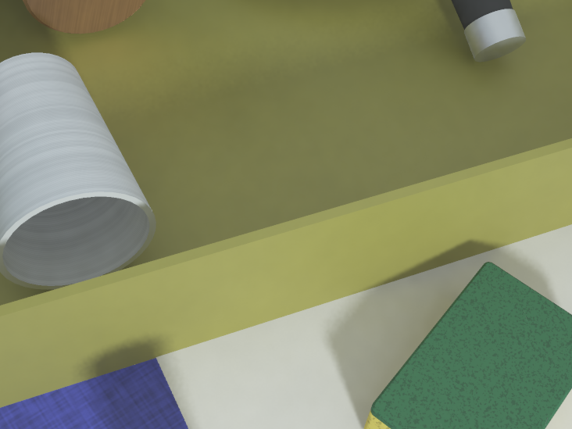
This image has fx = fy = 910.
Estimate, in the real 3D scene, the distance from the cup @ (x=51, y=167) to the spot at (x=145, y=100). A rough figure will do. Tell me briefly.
Around 123 millimeters.

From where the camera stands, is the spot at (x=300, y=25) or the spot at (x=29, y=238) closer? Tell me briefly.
The closer one is the spot at (x=29, y=238).

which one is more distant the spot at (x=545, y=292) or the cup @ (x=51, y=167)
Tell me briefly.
The spot at (x=545, y=292) is the farther one.

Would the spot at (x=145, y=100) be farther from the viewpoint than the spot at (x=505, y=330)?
Yes

